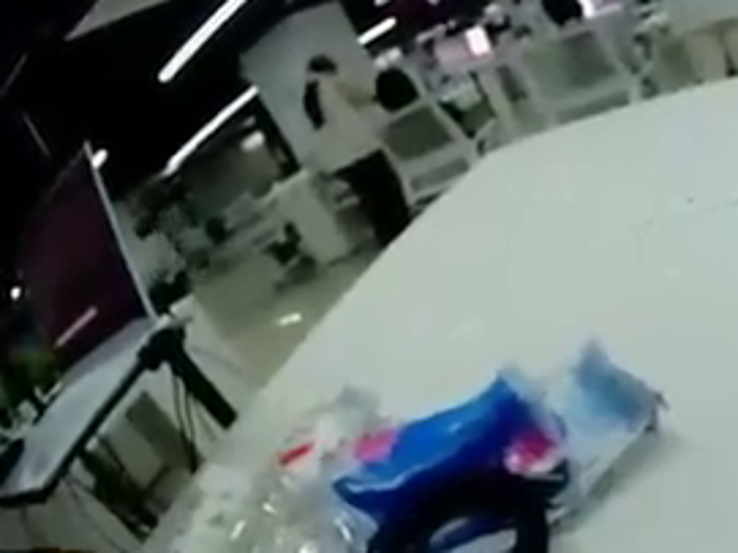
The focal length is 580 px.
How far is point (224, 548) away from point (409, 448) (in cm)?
16.8

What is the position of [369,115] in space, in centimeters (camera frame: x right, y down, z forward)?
(-3.1, -92.4, 323.9)

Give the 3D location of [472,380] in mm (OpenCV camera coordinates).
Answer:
(82, 82, 448)

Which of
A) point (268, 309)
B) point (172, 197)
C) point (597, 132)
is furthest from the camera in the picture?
point (172, 197)

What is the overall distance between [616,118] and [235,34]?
4524mm

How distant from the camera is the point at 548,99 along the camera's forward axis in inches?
101.28

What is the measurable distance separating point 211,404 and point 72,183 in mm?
392

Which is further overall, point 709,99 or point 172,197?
point 172,197

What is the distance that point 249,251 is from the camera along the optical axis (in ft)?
16.108

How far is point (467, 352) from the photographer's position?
1.618 ft

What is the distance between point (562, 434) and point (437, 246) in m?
0.547

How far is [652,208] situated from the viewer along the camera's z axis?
55.5 cm

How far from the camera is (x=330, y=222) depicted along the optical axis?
4.178 metres

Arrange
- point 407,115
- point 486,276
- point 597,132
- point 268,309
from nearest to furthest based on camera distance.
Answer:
point 486,276, point 597,132, point 407,115, point 268,309

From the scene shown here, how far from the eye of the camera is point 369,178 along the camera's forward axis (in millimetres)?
3423

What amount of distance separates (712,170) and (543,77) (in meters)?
2.188

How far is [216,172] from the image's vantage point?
5.174 metres

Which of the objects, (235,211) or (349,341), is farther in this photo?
(235,211)

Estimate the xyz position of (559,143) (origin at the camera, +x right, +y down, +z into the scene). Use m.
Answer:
(0.344, -0.262, 1.031)

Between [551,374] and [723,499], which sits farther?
[551,374]

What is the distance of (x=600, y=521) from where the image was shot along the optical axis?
252mm

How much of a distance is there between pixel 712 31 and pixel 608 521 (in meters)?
2.828

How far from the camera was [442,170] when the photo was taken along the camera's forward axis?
296.3 centimetres
